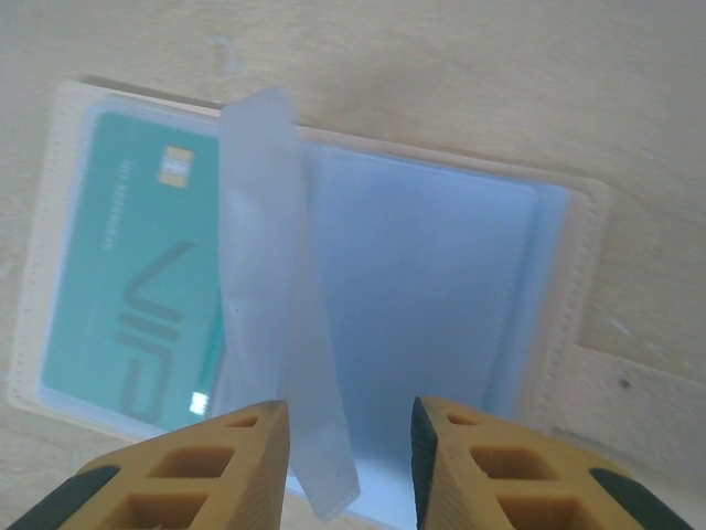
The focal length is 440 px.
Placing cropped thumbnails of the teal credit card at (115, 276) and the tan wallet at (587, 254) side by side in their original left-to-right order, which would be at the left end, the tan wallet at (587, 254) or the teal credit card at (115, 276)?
the teal credit card
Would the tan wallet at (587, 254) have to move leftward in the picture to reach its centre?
yes
